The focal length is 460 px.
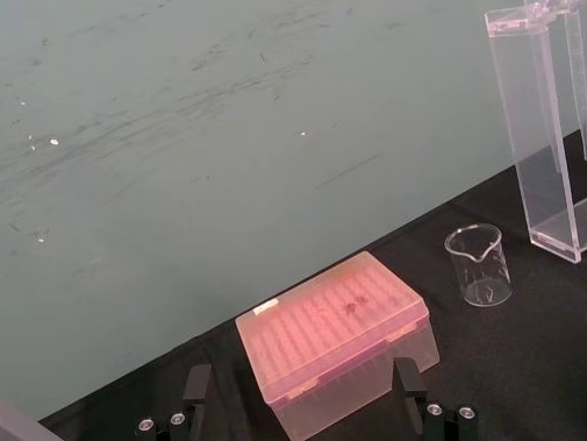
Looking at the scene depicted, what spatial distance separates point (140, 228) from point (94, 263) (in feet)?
0.252

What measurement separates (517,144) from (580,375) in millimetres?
153

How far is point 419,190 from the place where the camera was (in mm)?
746

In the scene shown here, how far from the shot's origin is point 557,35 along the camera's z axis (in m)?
0.697

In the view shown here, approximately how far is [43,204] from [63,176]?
4.4 cm

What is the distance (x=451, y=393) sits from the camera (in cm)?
29.0

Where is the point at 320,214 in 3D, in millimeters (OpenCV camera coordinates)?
(40, -9, 704)

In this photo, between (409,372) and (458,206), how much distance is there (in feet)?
1.122

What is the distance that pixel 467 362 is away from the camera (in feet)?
1.007

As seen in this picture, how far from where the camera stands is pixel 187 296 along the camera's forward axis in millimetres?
681

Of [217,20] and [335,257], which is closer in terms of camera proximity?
[217,20]

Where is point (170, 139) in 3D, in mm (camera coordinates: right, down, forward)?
(-161, -107, 598)

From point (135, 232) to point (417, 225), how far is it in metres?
0.371

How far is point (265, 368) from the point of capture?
0.992ft

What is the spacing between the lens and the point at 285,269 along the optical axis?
2.353 ft

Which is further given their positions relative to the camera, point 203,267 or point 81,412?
point 203,267

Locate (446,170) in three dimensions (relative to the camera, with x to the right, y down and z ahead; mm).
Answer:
(250, -82, 754)

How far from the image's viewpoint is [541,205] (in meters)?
0.338

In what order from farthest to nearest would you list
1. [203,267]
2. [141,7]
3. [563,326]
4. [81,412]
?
[203,267]
[141,7]
[81,412]
[563,326]

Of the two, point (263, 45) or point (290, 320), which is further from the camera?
point (263, 45)

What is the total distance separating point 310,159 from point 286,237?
0.404ft

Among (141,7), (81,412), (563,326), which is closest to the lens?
(563,326)

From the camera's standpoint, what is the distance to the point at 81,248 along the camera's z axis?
1.996ft
